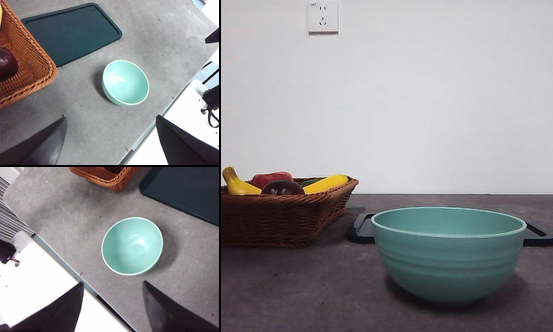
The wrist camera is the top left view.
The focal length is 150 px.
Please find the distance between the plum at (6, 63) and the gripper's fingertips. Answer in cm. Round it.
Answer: 26 cm
